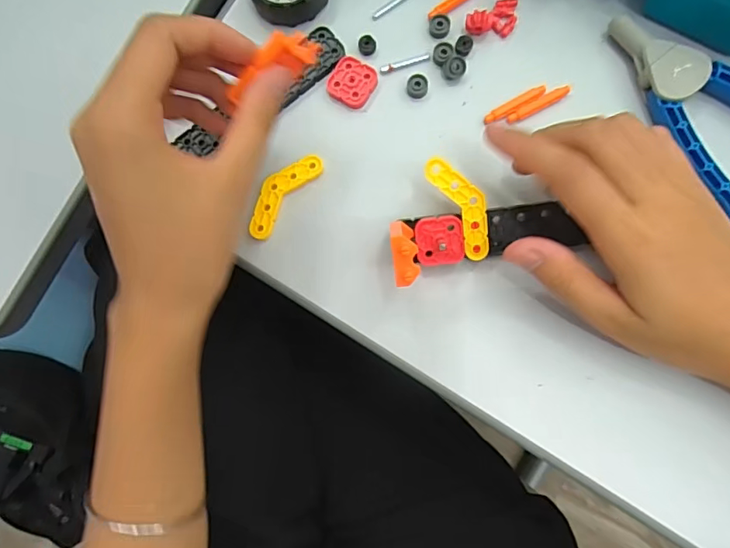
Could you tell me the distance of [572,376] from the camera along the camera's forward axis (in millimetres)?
262

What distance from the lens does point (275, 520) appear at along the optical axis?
36.0 cm

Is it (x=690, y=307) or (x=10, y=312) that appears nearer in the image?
(x=690, y=307)

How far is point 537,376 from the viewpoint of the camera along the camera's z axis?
0.873 ft

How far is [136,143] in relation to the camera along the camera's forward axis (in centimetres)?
18.8

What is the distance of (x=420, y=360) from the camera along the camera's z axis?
27.2 centimetres

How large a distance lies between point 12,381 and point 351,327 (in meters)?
0.482

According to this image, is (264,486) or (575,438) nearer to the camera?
(575,438)

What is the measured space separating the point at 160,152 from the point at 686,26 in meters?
0.281

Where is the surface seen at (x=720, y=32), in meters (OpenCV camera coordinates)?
(0.189, -0.128, 0.263)

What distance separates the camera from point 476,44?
0.290m

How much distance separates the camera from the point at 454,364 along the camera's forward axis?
0.269m

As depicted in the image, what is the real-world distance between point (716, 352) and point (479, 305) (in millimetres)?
108

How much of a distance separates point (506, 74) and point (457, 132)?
0.045 metres

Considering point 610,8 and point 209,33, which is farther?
point 610,8

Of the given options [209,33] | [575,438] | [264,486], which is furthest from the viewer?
[264,486]

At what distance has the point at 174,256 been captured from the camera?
0.209 metres

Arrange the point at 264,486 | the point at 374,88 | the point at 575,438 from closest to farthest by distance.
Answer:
1. the point at 575,438
2. the point at 374,88
3. the point at 264,486

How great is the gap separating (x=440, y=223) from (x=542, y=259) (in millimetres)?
59

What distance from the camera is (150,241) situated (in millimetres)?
205

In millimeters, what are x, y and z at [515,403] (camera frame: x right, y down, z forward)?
(81, 70, 266)

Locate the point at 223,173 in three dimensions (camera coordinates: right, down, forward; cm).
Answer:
(-6.1, -4.3, 21.3)

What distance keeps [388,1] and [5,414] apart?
55.0cm
